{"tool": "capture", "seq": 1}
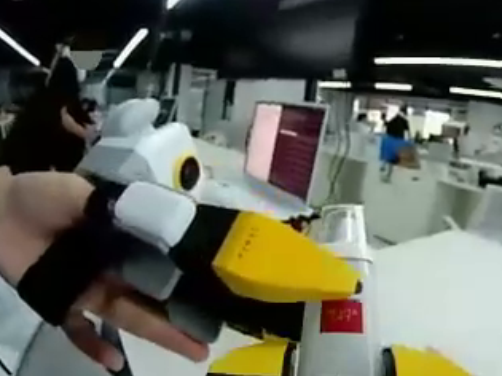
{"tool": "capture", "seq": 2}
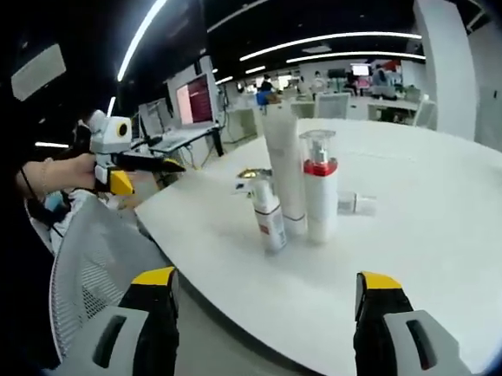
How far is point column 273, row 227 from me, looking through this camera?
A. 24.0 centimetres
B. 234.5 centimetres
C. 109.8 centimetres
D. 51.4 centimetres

A. 24.0 centimetres

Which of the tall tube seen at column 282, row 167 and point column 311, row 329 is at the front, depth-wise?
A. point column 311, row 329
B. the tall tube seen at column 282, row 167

A. point column 311, row 329

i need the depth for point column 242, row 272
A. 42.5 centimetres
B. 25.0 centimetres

B. 25.0 centimetres

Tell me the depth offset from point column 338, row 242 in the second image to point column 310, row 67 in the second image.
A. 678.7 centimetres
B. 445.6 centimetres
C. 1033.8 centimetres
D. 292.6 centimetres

B. 445.6 centimetres

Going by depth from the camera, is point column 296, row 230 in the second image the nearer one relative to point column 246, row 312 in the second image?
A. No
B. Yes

A. No

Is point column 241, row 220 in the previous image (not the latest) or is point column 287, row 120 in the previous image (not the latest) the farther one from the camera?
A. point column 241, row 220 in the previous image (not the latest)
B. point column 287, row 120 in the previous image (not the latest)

B. point column 287, row 120 in the previous image (not the latest)

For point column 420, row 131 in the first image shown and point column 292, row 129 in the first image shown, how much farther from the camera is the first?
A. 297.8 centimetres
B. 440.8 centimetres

B. 440.8 centimetres

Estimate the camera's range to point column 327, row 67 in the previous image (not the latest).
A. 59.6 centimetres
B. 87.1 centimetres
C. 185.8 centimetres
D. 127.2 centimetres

A. 59.6 centimetres

